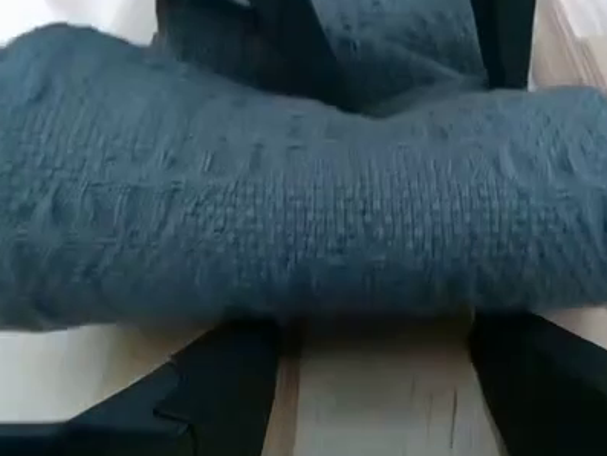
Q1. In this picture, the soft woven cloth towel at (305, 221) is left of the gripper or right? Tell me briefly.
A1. It's left for the soft woven cloth towel at (305, 221).

